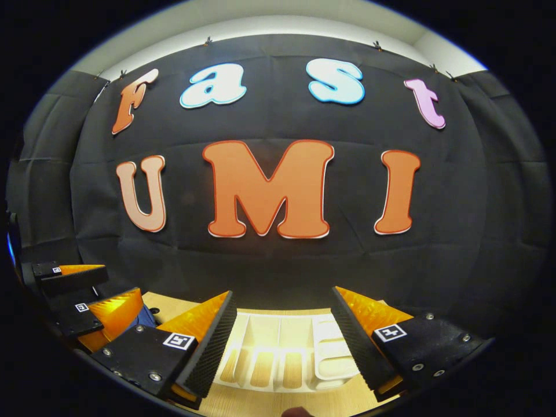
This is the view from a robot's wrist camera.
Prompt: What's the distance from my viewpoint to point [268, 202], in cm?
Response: about 49.4 centimeters

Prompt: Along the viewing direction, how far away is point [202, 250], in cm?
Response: about 55.9 centimeters

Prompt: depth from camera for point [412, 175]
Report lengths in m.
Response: about 0.464 meters

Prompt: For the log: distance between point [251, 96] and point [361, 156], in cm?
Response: about 36.8 centimeters

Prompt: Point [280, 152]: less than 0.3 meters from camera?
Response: no

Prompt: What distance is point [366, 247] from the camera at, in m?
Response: about 0.520 meters

